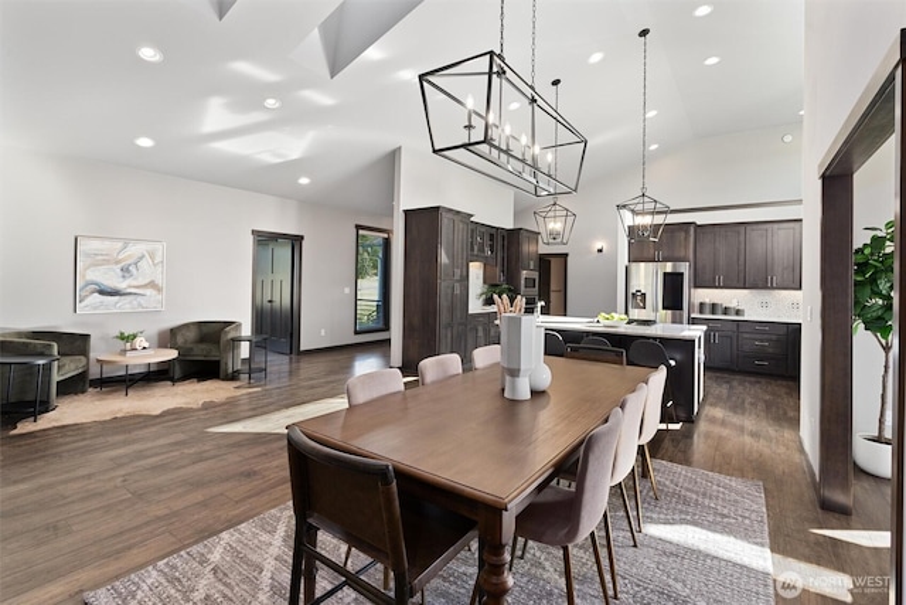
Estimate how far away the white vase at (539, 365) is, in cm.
217.4
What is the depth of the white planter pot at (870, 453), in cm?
298.0
